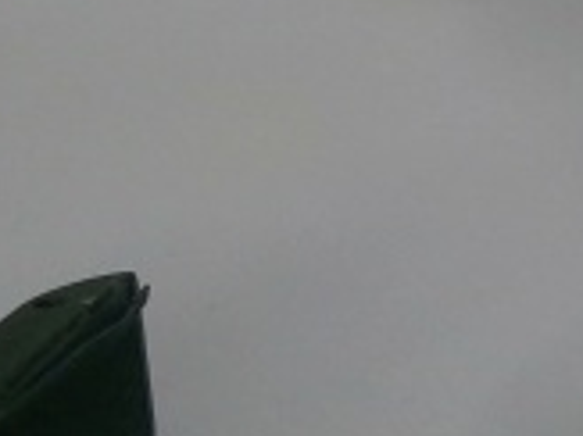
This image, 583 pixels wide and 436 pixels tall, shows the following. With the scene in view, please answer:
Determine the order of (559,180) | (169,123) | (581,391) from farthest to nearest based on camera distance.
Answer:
(169,123), (559,180), (581,391)

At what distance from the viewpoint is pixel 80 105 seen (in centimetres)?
23.1

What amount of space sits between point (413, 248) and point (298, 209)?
31mm

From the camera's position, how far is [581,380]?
6.08 inches

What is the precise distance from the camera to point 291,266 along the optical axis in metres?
0.183

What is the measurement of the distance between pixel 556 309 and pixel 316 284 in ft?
0.180

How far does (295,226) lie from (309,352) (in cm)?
3.8

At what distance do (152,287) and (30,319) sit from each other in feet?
0.320

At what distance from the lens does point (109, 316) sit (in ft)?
0.279

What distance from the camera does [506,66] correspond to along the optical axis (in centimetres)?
24.1

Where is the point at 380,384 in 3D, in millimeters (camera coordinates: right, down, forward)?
(19, 34, 157)

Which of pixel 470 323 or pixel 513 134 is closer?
pixel 470 323

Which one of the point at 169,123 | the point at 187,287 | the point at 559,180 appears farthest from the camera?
the point at 169,123

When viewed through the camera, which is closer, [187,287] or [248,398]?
[248,398]

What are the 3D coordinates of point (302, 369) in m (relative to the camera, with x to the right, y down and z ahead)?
(0.003, 0.032, 0.161)

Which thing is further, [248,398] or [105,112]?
[105,112]

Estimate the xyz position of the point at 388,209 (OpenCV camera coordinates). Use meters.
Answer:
(0.025, -0.002, 0.196)

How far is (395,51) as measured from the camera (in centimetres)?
24.8

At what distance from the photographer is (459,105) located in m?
0.227

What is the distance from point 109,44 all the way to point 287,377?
0.450ft

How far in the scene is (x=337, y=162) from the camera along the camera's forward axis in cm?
21.0

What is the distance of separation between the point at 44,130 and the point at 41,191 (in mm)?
25

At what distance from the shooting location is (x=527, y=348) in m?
0.161
